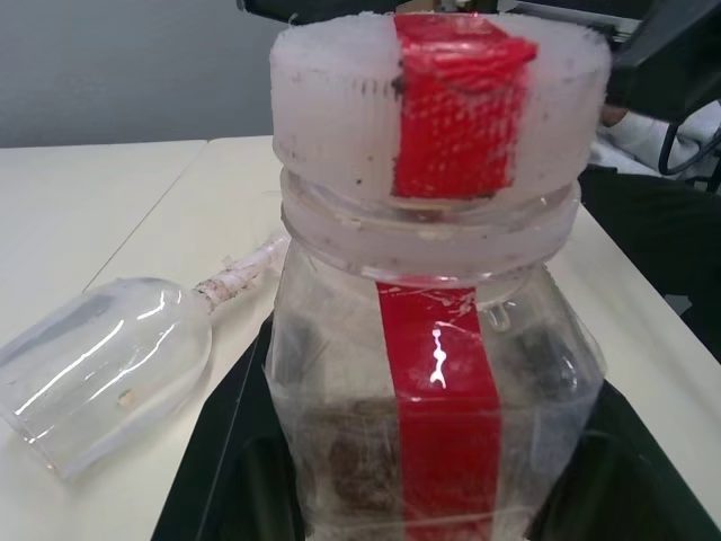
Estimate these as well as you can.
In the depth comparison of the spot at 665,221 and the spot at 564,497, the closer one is the spot at 564,497.
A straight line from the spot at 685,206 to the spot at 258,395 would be 104.0 centimeters long.
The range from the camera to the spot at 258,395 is 6.4 centimeters.
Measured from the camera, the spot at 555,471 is 6.1 centimeters away.
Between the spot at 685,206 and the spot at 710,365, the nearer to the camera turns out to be the spot at 710,365.
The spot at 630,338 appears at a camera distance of 28.3 centimeters.
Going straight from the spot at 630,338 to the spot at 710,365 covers 4.3 centimeters.
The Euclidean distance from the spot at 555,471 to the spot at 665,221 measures 98.3 centimeters.
